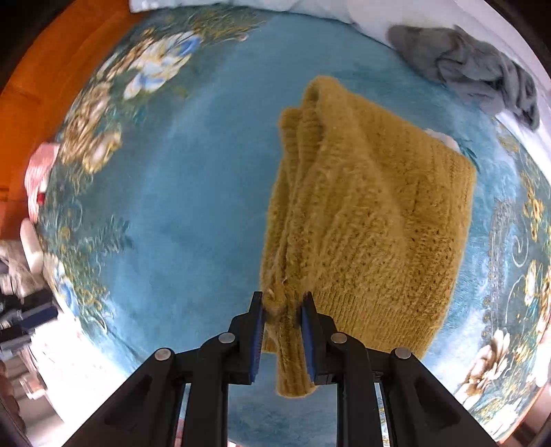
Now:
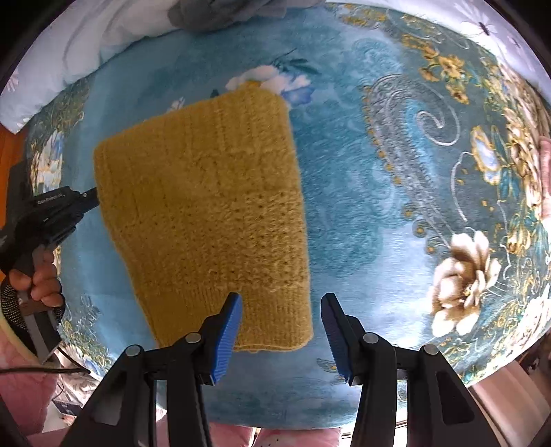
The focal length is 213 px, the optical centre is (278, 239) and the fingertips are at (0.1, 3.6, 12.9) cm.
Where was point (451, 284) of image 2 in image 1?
[481, 366]
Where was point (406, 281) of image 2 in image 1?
[464, 351]
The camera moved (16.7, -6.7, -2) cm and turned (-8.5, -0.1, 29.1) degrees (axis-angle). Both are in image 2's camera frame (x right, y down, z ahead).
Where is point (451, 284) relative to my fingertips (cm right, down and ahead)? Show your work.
In image 1: (481, 366)
Lens distortion: too large to triangulate
Estimated depth ≈ 20.6 cm
Right of the camera ≈ 22.9 cm
Down from the camera ≈ 6.1 cm
From the fingertips = (right, down, depth) - fingertips = (22.9, 6.1, 20.6) - (0.1, 3.6, 12.9) = (22.8, 2.5, 7.7) cm
Between the fingers? no
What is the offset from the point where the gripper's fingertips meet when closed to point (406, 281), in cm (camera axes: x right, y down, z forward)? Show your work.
In image 1: (464, 351)
Lens distortion: too large to triangulate
Estimated depth ≈ 22.6 cm
Right of the camera ≈ 16.0 cm
Down from the camera ≈ 5.3 cm
From the fingertips = (right, down, depth) - fingertips = (16.0, 5.3, 22.6) - (0.1, 3.6, 12.9) = (15.9, 1.7, 9.7) cm
Between the fingers? no
